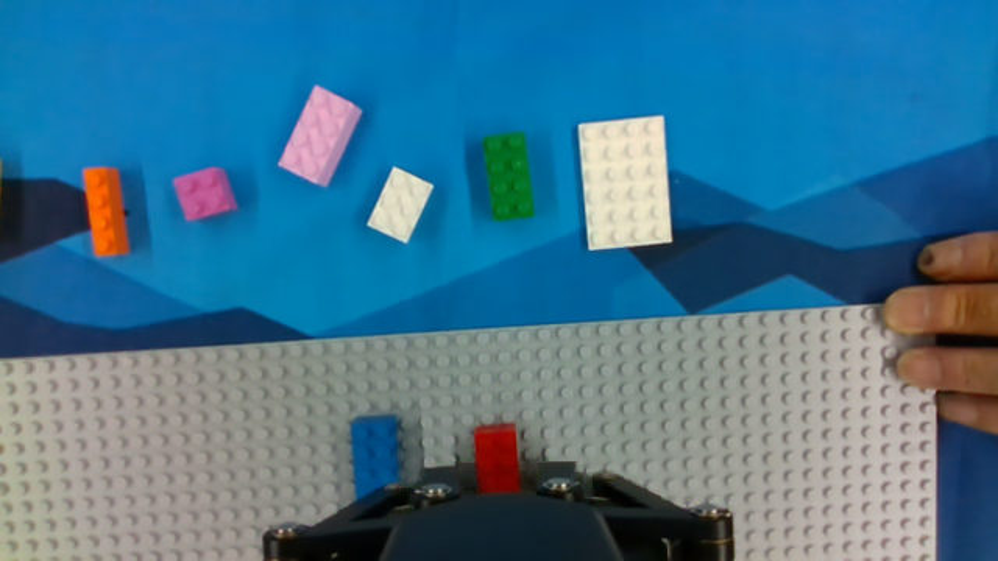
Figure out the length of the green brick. 3 cm.
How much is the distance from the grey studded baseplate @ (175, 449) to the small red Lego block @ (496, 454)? 13 cm.
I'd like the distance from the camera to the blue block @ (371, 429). 27 cm.
